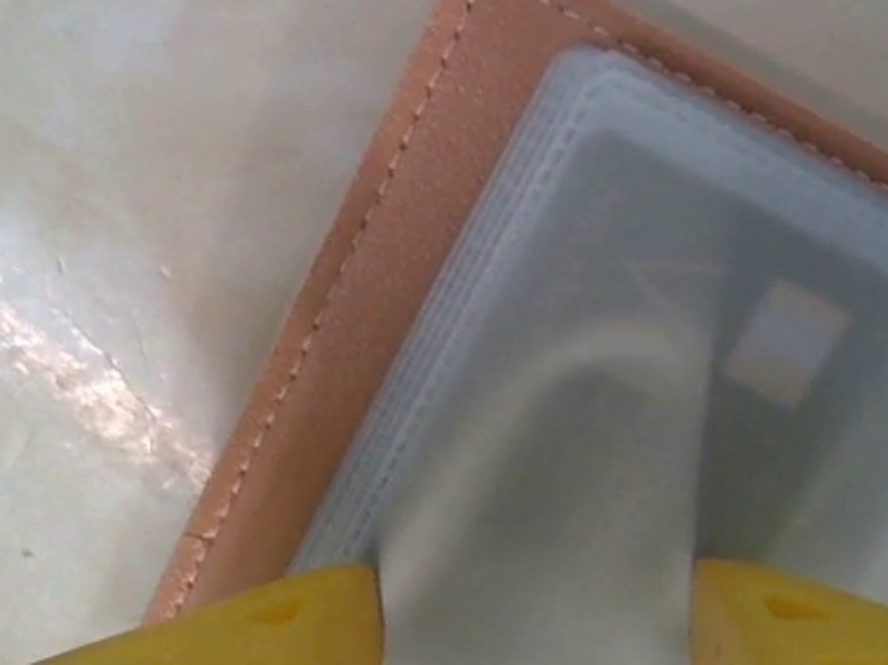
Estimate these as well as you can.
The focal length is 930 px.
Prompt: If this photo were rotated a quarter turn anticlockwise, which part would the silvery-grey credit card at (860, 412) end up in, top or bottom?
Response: top

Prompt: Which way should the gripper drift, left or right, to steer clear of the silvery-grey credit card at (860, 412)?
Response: left

